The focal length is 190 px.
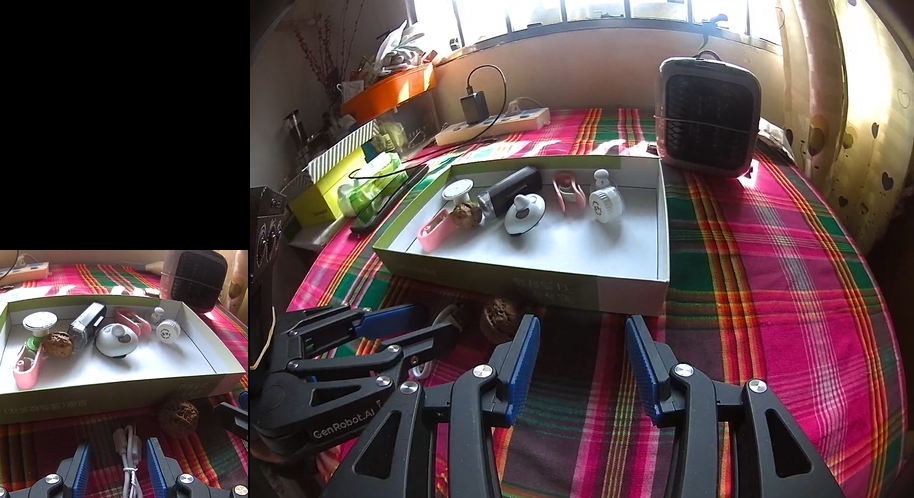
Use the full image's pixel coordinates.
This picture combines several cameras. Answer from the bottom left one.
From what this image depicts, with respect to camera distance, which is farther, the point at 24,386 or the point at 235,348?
the point at 235,348

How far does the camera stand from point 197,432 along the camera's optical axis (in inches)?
5.73

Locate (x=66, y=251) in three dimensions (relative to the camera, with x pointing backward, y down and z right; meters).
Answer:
(-0.443, -0.366, -0.162)

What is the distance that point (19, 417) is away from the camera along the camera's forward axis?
11.3 cm

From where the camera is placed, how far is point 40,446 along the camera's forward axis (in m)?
0.113

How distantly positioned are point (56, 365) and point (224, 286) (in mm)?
533

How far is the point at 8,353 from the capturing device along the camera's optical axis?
16.5cm

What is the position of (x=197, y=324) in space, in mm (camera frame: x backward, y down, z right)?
(-229, -67, 97)

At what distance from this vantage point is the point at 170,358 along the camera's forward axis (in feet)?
0.671

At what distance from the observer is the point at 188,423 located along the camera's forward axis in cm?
12.2

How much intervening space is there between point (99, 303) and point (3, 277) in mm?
272

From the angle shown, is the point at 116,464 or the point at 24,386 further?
the point at 24,386

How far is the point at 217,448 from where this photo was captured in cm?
13.7

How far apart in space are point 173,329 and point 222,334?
14.6 centimetres

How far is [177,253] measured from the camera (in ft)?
0.810

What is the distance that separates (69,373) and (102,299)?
11.2 centimetres

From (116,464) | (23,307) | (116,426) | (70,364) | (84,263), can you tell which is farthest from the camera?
(84,263)
